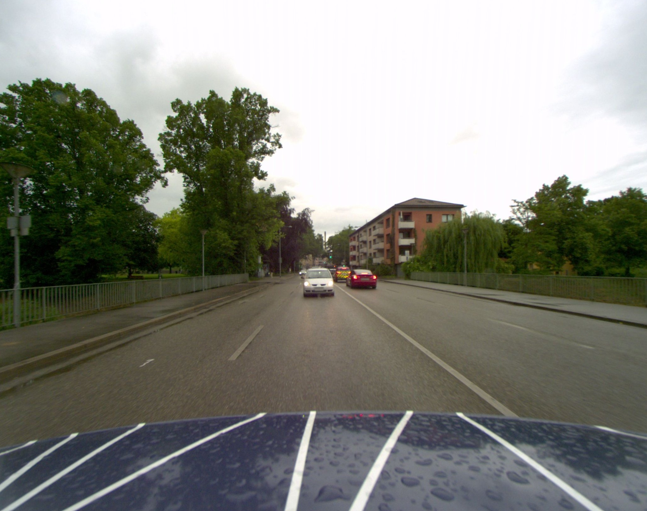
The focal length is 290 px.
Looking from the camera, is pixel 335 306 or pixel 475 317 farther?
pixel 335 306

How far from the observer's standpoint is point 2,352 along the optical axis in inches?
212

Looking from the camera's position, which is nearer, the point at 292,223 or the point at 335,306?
the point at 335,306

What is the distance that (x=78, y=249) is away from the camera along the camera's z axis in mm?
25165

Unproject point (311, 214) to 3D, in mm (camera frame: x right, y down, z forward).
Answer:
(-2704, -8673, 60966)

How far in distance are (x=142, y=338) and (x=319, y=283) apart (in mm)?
8987

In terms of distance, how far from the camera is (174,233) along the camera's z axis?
43699 millimetres

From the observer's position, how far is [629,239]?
1509 inches

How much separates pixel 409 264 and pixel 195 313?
28.3 m

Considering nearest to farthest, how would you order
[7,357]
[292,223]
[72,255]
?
[7,357] < [72,255] < [292,223]

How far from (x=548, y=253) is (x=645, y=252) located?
39.4ft

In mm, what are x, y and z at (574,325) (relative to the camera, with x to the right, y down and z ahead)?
(7138, 1998, 8360)

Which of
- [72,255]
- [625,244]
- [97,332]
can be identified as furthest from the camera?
[625,244]

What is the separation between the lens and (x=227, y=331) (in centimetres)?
751

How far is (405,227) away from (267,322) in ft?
137

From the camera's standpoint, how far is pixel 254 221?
117 feet

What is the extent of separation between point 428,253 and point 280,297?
81.2 ft

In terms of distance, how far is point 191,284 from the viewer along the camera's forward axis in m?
17.5

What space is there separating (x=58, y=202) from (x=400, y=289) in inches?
1205

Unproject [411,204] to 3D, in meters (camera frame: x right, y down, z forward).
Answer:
(14.19, -8.25, 47.85)

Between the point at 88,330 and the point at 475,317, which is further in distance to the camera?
the point at 475,317

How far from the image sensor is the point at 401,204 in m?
47.7

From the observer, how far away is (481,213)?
32.1 metres
